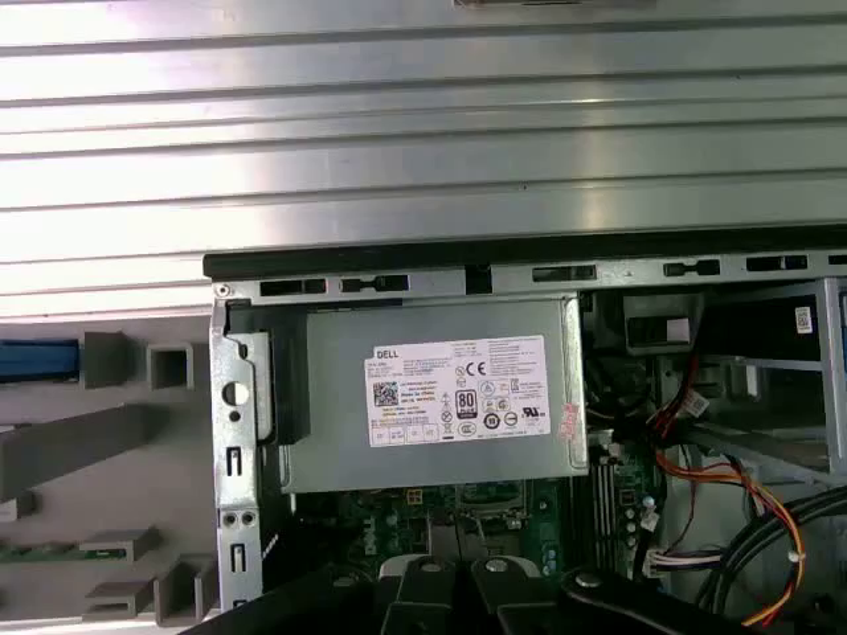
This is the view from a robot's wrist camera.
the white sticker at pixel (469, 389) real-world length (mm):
76
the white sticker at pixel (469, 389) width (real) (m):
0.04
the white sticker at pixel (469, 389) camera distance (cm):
22
